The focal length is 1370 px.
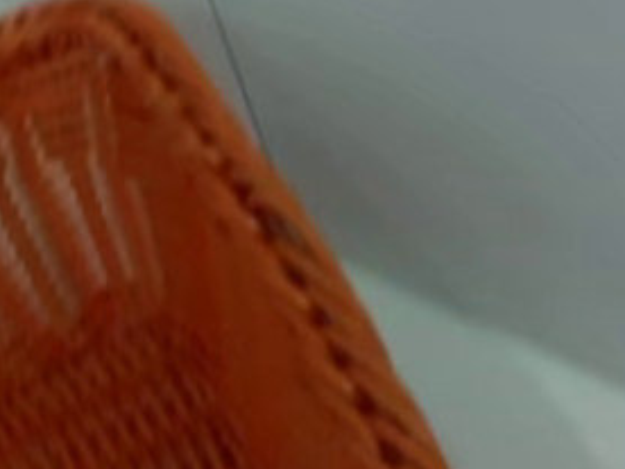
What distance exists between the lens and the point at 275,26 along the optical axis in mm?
343

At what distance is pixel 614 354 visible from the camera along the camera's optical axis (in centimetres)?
34.2

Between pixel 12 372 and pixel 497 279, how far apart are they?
14.3 cm

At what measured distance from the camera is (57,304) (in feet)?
1.297

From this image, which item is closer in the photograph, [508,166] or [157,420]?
[508,166]

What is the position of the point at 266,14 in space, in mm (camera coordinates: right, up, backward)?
(-12, 55, -343)

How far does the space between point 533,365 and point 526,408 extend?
0.046 feet

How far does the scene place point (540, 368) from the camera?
0.360 metres

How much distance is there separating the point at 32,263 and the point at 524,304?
0.137 meters

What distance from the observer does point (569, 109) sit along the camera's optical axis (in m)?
0.289

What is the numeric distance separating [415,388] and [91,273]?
10.0 centimetres

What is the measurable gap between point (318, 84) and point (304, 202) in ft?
0.188

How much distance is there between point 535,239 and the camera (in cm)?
33.1

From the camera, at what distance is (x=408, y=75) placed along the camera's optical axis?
31.9cm

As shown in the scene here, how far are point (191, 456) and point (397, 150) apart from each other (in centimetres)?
9.8

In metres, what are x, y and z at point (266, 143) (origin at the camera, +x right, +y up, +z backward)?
(-0.013, 0.026, -0.389)

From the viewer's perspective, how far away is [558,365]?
0.359 metres

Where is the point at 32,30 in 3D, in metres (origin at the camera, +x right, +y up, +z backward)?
(-0.070, 0.051, -0.343)

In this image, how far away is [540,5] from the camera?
27.4cm

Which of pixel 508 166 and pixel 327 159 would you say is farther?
pixel 327 159
